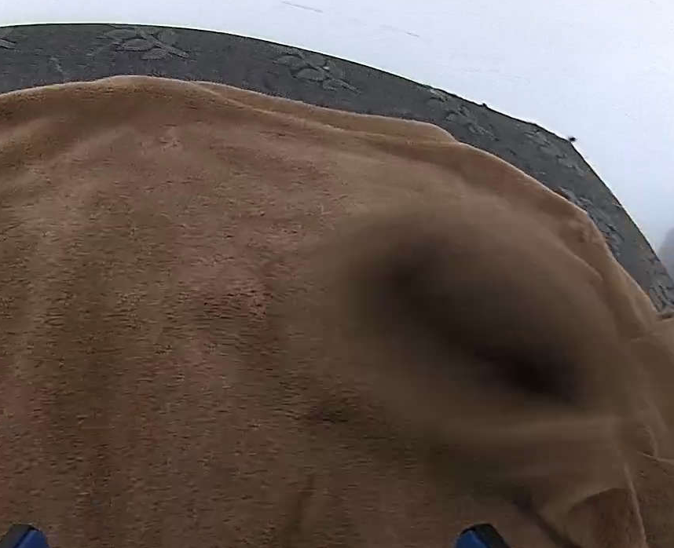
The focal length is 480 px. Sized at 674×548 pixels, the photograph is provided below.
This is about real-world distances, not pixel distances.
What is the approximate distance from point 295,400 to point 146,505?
2.36 inches

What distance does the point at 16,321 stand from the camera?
13.7 cm

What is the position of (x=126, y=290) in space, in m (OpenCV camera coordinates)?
(-0.075, 0.004, 0.162)

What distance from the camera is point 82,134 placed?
0.738 ft

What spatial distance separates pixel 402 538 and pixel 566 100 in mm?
625

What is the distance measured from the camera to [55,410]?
121 mm

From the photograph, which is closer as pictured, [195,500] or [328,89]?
[195,500]

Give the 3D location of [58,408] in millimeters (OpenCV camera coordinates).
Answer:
(-83, 38, 122)

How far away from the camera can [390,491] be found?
5.58 inches

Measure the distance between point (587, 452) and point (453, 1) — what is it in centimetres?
48.4

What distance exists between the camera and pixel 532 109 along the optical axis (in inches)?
22.88

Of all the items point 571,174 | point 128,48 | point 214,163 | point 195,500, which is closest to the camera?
point 195,500

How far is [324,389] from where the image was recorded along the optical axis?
0.528 ft

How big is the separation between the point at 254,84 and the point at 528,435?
30.1 cm

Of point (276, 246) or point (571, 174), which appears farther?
point (571, 174)

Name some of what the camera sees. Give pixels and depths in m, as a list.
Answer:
- brown towel (135, 403): 0.133 m
- dark patterned tabletop (135, 46): 0.346 m

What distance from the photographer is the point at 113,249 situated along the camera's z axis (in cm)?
17.4

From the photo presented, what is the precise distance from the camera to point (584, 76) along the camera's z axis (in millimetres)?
555
